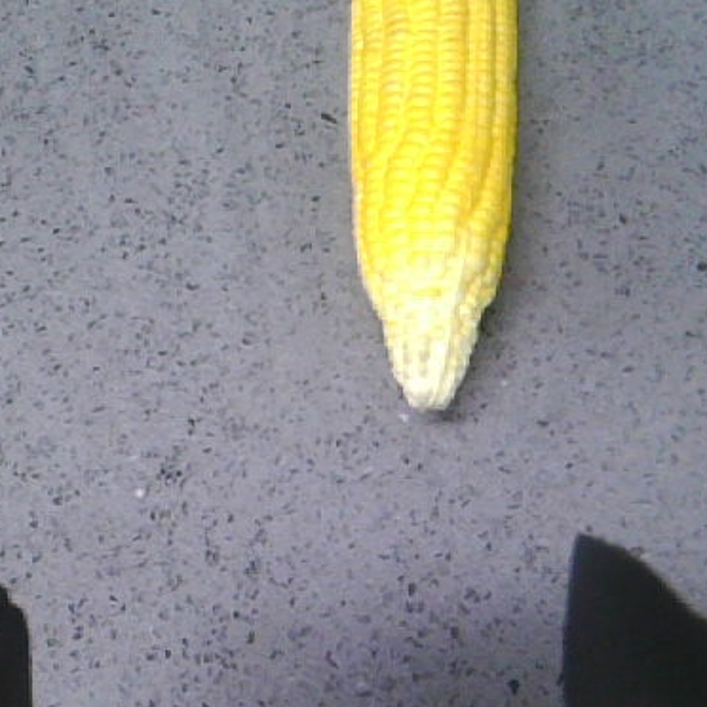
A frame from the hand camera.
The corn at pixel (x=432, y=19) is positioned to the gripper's right.
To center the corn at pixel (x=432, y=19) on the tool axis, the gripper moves 0.04 m right and 0.08 m up.
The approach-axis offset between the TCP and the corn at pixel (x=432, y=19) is 0.19 m.
